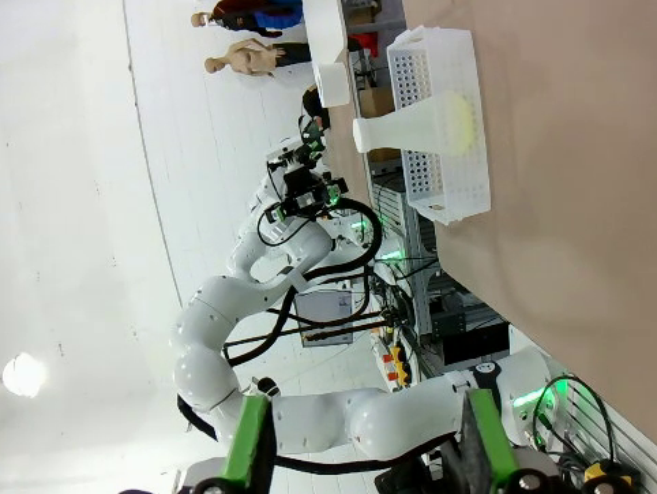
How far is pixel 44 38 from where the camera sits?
352.6cm

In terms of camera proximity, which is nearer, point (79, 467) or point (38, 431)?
point (79, 467)

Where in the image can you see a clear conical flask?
(409,127)

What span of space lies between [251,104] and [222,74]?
0.357m

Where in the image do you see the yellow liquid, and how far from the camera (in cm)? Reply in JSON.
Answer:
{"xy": [461, 115], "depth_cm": 66.7}

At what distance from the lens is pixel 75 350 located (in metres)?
4.221

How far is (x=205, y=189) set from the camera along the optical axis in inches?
162.74

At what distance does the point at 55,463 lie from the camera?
3.554 m

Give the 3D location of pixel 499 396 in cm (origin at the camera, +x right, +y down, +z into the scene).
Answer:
(30.9, 26.6, 82.8)

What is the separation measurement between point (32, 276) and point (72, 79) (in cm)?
177.8

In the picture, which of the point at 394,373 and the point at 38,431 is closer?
the point at 394,373

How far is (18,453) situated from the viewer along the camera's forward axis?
3657mm

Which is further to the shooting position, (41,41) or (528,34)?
(41,41)

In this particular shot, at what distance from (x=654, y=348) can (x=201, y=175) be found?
403.6 cm

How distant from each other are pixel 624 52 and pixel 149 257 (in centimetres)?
424.5

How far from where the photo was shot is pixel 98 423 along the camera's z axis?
159.32 inches

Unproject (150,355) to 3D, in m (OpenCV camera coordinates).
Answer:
(-1.682, 0.993, 4.383)

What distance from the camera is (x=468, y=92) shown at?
65.9 cm

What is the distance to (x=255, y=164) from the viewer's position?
4169mm
